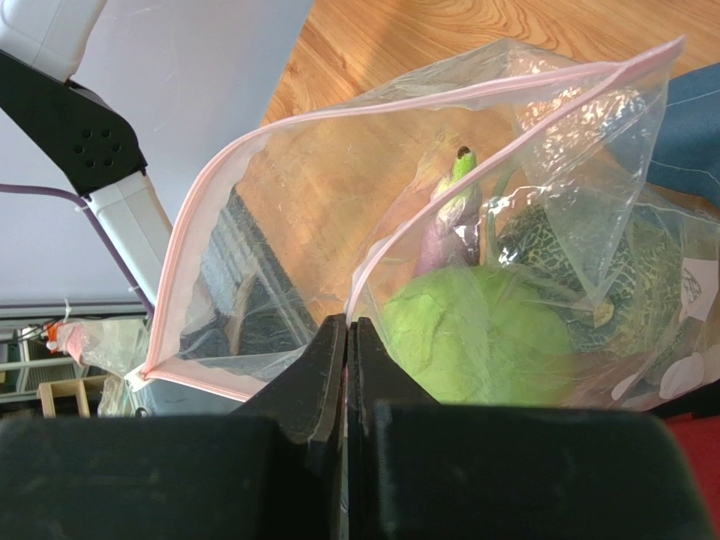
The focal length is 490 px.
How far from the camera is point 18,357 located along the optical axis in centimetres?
383.3

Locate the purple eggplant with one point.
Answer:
(442, 232)

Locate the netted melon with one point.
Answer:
(593, 271)

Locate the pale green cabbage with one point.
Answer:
(469,337)

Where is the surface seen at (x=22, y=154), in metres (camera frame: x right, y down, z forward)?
(-0.450, -0.155, 0.624)

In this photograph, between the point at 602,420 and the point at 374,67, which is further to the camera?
the point at 374,67

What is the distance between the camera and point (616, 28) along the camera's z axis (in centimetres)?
35.1

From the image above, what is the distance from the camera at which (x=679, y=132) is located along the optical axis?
242mm

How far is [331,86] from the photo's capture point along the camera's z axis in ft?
1.92

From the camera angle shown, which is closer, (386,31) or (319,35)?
(386,31)

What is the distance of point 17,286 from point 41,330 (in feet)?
0.43

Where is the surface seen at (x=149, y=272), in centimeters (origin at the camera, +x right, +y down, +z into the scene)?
(-20.0, 0.2, 45.2)

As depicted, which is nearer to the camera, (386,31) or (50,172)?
(386,31)

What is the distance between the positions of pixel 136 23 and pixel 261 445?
26.92 inches

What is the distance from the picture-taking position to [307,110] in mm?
618

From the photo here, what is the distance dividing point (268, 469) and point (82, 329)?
103.0 cm

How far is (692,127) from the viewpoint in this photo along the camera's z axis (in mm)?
236

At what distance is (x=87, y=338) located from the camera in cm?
92.0

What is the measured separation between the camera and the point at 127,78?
2.031 feet

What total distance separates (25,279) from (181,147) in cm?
33.3
